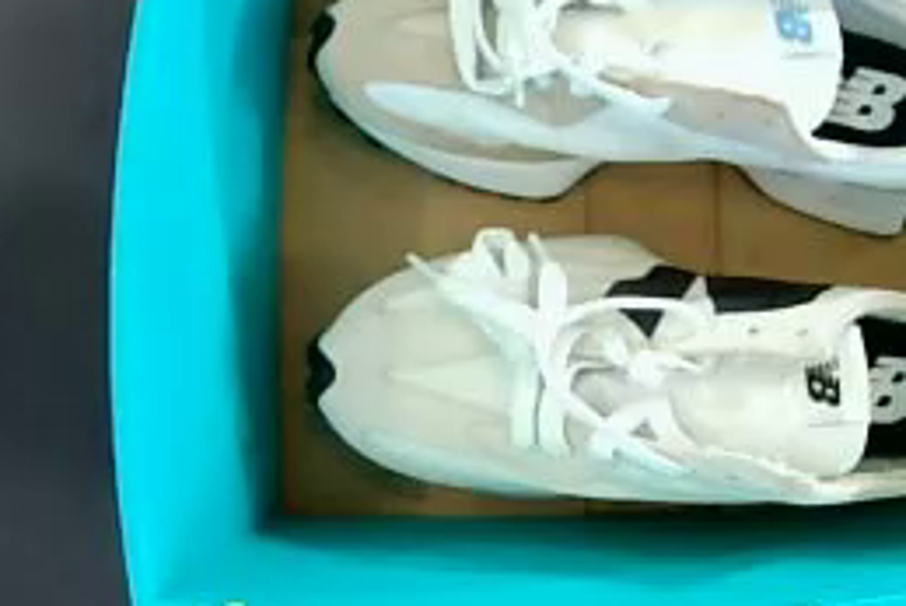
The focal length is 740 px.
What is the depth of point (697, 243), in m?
0.332
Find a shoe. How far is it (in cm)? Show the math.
Location: (515, 366)
Opposite edges: (675, 501), (694, 275)
Span in the image = √((694 - 675)² + (501 - 275)²) = 227 px
True span ≈ 8.3 cm
Distance = focal length · true span / span in the image = 740 · 8.3 / 227 = 27.1 cm
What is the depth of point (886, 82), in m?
0.284
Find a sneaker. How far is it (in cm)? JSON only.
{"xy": [529, 68], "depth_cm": 23.5}
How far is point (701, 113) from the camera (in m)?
0.229
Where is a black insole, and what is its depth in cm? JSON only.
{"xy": [886, 103], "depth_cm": 28.6}
